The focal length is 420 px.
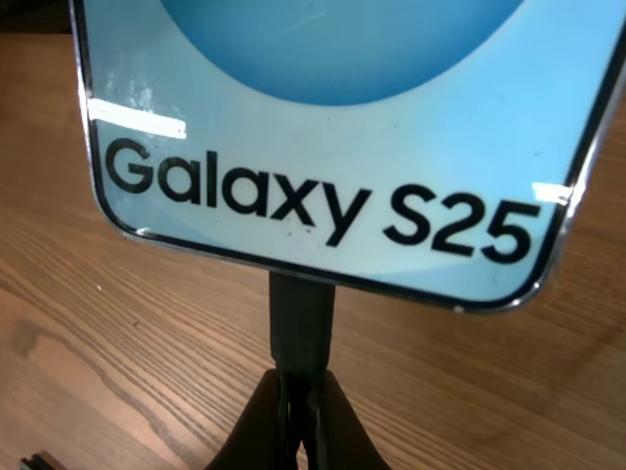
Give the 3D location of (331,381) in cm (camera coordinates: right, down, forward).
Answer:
(0.4, 2.9, 8.5)

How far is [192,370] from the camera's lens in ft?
1.330

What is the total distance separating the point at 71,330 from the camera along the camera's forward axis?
0.467m

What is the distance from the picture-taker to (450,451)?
1.044ft

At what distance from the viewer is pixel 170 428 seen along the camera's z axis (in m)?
0.405

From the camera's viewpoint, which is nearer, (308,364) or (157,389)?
(308,364)

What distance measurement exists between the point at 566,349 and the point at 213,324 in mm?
294

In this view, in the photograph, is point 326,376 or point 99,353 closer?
point 326,376

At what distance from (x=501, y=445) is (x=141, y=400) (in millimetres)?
330

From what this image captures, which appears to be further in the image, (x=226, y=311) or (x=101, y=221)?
(x=101, y=221)

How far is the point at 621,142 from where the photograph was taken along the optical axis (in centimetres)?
30.9

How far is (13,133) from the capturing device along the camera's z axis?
55.3cm

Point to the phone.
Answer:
(329, 118)

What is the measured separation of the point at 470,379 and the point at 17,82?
0.663 meters

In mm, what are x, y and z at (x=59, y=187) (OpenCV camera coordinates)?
(-312, -58, 507)

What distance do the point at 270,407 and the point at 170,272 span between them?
38.5 centimetres

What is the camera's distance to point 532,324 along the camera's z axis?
312 mm

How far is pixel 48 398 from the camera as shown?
466mm
